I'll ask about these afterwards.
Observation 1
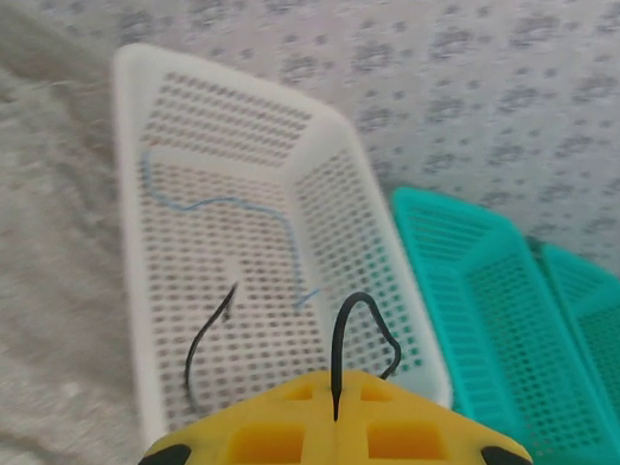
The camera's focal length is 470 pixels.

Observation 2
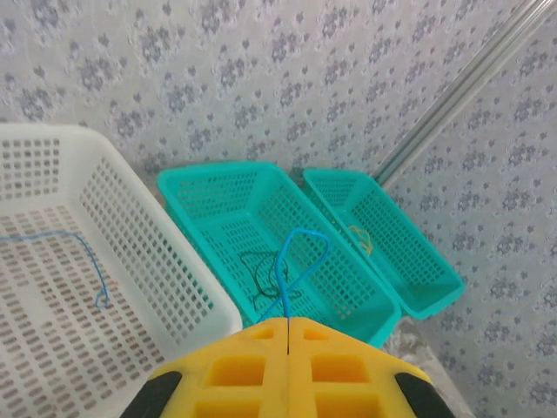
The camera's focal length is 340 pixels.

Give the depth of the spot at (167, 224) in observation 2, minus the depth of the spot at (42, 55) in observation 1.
-2.4 inches
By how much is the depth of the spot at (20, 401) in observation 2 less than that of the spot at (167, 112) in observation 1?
5.6 inches
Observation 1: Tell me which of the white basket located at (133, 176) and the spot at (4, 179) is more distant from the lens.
the spot at (4, 179)
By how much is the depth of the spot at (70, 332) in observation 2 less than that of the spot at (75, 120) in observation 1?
3.4 inches
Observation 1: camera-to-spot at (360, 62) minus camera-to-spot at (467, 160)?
-3.9 inches
